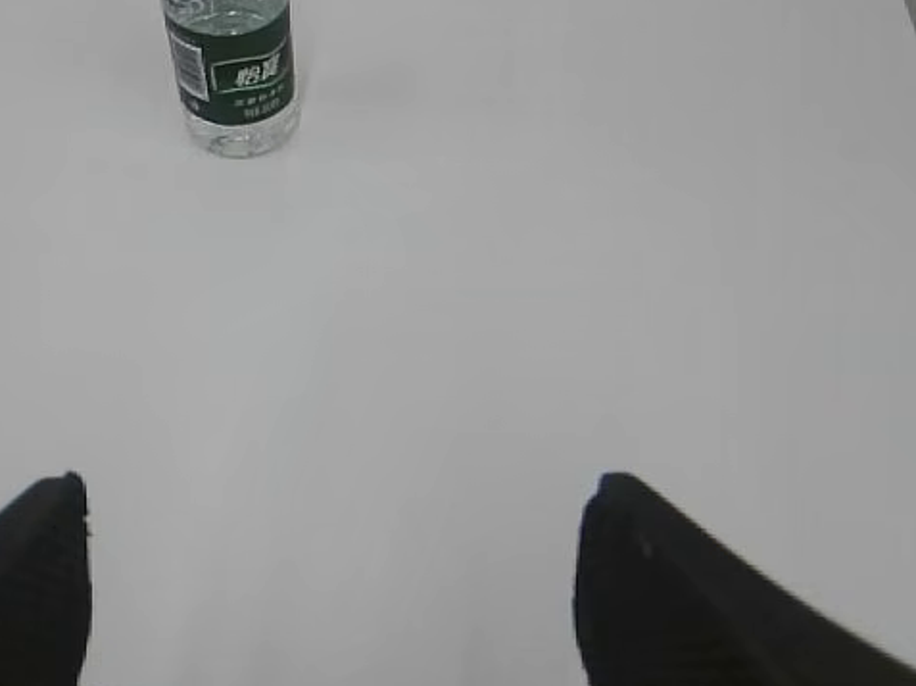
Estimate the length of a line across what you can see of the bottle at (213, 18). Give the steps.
Physical size: about 5.8 cm
Edges: (163, 23), (289, 13)
Size in the image = sqrt((289 - 163)^2 + (23 - 13)^2) = 126 px
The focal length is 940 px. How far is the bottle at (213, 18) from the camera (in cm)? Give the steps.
Distance from the camera = focal length * physical size / size in the image = 940 * 5.8 / 126 = 43.3 cm
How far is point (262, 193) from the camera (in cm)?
46.8
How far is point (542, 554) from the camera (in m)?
0.353
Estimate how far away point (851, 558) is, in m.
0.354
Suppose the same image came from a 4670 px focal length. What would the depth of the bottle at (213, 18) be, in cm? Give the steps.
Distance from the camera = focal length * physical size / size in the image = 4670 * 5.8 / 126 = 215.0 cm
